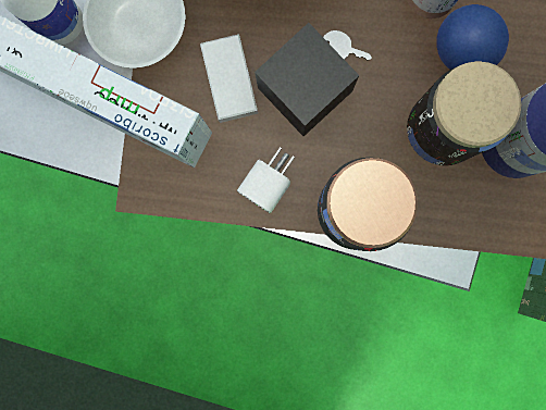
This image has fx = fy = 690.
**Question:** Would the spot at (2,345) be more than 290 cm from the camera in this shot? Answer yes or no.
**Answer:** No.

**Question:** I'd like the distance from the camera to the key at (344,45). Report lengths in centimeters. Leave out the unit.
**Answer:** 59.3

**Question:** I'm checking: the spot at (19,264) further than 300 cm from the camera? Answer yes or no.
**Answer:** No.

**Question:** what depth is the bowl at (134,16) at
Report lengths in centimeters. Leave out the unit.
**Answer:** 59.8

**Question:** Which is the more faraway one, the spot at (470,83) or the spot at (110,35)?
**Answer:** spot at (110,35)

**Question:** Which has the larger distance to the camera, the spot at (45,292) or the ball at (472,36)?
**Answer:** spot at (45,292)

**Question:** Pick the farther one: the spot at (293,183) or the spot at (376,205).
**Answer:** spot at (293,183)

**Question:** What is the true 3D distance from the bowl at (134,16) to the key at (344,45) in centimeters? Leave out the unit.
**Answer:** 18.2

